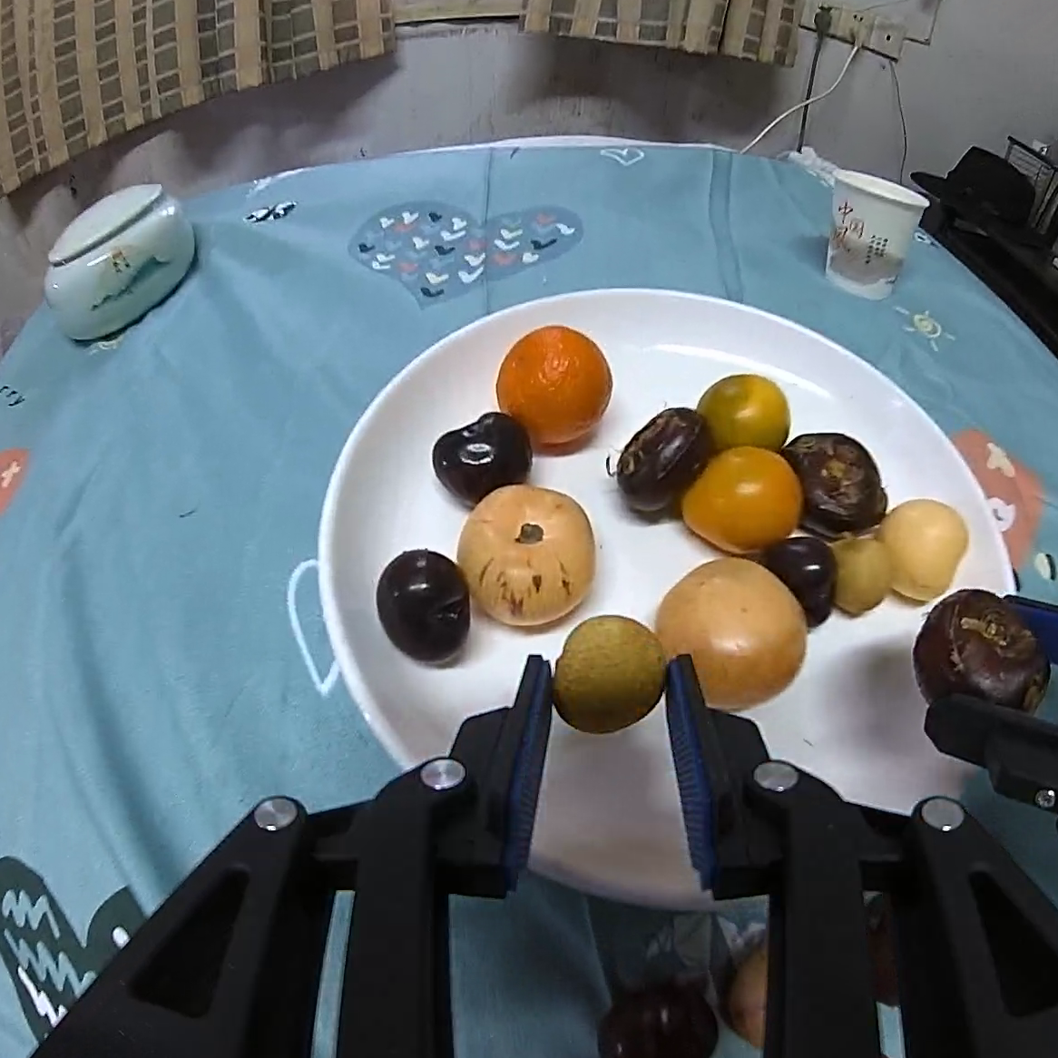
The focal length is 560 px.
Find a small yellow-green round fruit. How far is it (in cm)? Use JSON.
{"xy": [609, 685], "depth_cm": 11.3}
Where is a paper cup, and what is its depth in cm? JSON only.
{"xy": [870, 236], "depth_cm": 30.9}
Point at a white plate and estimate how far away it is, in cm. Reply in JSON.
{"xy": [426, 388], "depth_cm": 20.6}
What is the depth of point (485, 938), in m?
0.12
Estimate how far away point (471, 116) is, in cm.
76.5
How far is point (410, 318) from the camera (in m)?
0.28
